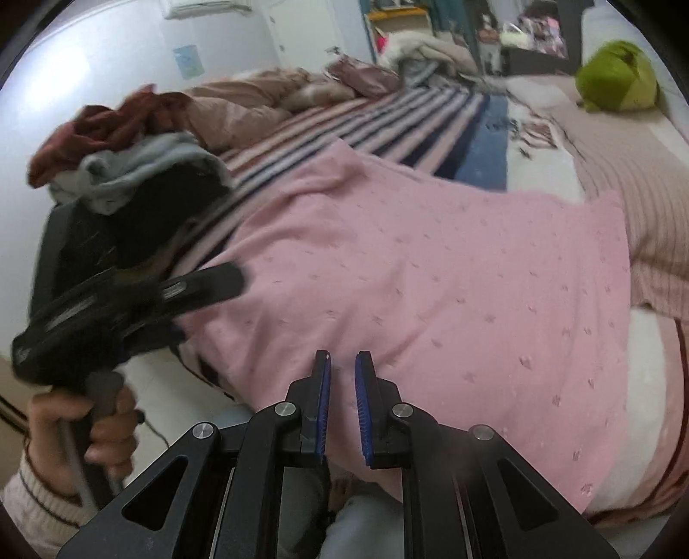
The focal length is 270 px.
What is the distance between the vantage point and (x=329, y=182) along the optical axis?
0.24 meters

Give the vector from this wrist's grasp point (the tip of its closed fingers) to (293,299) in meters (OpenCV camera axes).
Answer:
(-0.028, -0.031, 0.026)

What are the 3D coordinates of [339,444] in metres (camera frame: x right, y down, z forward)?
(0.000, 0.074, 0.112)

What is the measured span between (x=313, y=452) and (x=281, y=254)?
5.85 inches

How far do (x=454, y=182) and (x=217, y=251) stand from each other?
29.5 centimetres

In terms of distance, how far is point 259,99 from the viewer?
745mm

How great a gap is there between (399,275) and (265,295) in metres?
0.08

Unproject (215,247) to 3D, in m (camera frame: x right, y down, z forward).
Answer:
(-0.151, -0.053, 0.295)

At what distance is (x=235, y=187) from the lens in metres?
0.42

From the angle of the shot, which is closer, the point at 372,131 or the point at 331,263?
the point at 331,263

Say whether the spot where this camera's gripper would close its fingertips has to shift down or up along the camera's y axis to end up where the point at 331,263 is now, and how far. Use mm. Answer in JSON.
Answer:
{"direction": "up", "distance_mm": 55}

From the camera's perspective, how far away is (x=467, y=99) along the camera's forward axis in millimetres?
681

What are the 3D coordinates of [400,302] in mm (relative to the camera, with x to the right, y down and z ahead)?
(34, 7, 148)

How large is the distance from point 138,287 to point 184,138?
333 mm

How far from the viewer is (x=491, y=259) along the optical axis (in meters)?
0.16

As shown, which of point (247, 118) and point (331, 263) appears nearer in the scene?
point (331, 263)

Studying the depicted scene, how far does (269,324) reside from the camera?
14.9cm

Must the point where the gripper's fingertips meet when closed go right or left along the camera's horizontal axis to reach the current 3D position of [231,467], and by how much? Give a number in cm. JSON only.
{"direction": "left", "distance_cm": 3.4}

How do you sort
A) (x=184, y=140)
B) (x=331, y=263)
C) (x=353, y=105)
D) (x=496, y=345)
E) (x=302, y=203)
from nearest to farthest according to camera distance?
1. (x=496, y=345)
2. (x=331, y=263)
3. (x=302, y=203)
4. (x=184, y=140)
5. (x=353, y=105)

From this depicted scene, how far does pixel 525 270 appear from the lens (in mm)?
145

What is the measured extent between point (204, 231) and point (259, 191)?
0.353ft

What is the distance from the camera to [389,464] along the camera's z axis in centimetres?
6.3

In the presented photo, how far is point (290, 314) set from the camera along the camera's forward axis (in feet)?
0.49

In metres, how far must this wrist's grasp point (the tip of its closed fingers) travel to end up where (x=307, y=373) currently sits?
0.02

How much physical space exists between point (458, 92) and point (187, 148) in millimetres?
1122

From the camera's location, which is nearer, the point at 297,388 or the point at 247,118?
the point at 297,388

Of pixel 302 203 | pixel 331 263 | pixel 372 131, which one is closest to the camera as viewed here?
pixel 331 263
